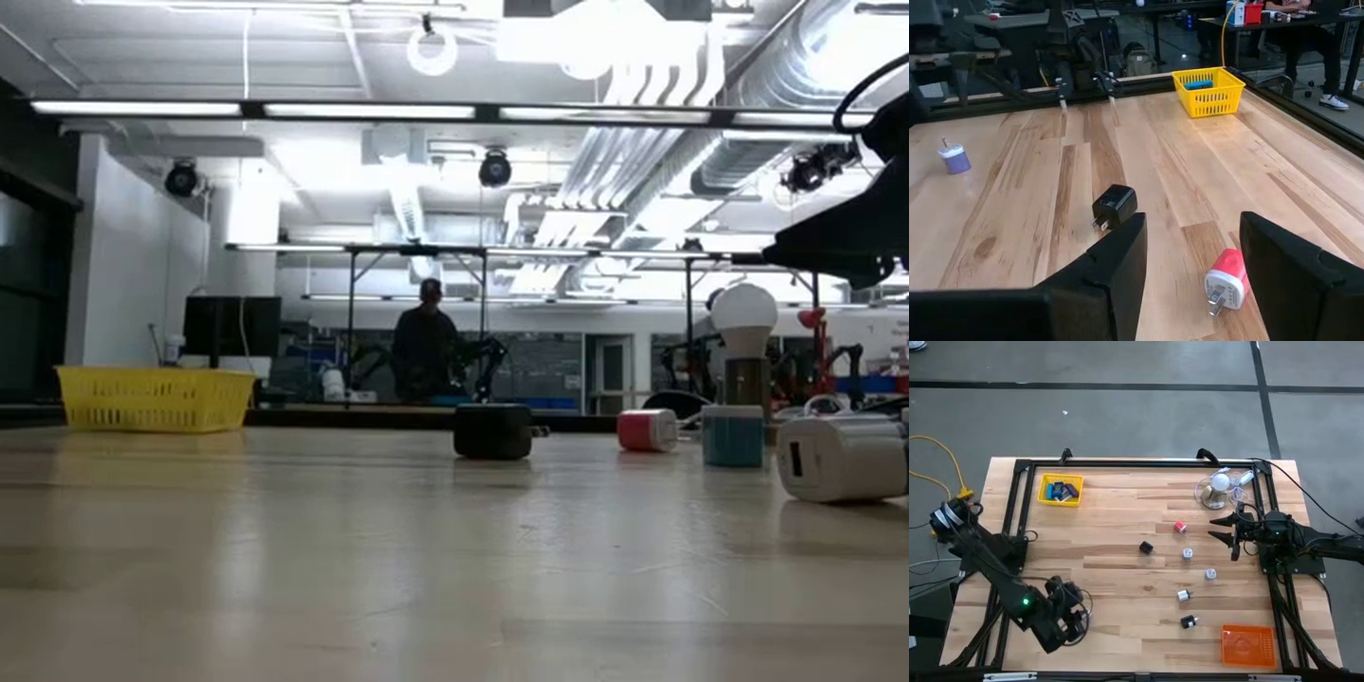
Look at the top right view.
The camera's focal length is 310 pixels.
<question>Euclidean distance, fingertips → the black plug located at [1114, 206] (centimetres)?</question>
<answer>21.1 cm</answer>
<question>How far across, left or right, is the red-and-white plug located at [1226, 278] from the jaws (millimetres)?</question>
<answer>31 mm to the right</answer>
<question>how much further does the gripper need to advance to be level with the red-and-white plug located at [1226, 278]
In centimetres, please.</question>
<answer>8.4 cm</answer>
